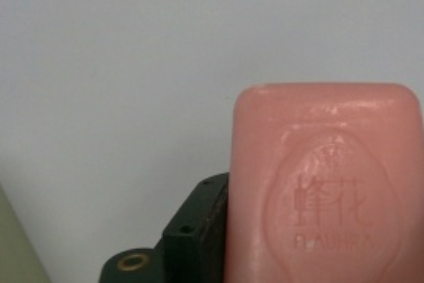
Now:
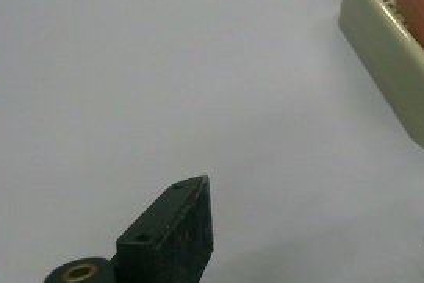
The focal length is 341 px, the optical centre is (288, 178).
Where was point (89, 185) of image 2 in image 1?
out of view
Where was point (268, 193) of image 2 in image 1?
out of view
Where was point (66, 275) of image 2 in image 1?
on the gripper
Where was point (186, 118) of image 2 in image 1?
out of view
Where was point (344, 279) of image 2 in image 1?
out of view
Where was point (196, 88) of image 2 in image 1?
out of view
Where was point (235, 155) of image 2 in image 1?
out of view
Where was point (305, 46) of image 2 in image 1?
out of view
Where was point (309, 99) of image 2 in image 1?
out of view
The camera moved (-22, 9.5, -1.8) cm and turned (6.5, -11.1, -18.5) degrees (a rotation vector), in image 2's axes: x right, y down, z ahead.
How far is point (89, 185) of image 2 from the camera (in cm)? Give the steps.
Same point in image 1: out of view, so can't triangulate
Depth by eye ≈ 15.4 cm
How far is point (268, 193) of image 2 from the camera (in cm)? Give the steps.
Same point in image 1: out of view, so can't triangulate
Depth by eye ≈ 14.9 cm
